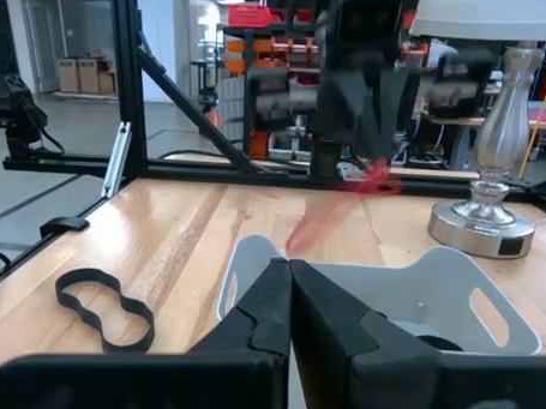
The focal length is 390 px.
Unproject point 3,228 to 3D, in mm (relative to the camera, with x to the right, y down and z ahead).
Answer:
(-1423, 126, 1956)

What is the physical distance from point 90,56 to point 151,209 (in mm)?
4618

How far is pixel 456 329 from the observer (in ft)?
1.020

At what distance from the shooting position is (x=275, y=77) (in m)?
0.321

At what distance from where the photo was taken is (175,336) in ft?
1.041

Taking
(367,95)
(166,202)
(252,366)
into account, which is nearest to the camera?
(252,366)

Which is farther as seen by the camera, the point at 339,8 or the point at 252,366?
the point at 339,8

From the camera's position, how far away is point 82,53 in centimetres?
442.7

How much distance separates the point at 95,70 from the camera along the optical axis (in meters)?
4.400

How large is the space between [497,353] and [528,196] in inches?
18.77

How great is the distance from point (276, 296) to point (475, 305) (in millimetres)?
283

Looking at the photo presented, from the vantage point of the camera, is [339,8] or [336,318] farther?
[339,8]

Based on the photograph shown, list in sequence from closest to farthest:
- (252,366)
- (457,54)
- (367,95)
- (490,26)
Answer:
(252,366), (367,95), (457,54), (490,26)

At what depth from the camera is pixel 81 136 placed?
3034mm

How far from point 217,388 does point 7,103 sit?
2.455 ft

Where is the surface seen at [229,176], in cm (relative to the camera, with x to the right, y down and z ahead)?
(-7.5, -4.7, 66.9)

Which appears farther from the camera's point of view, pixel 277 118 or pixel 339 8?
pixel 277 118

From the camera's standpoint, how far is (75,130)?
3183 millimetres

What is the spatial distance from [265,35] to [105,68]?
10.079 feet

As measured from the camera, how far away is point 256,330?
0.215ft

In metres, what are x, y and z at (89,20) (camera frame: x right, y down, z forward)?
(-2.094, -2.096, 4.310)

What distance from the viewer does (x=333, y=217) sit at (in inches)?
22.07

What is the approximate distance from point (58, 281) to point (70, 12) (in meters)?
4.936
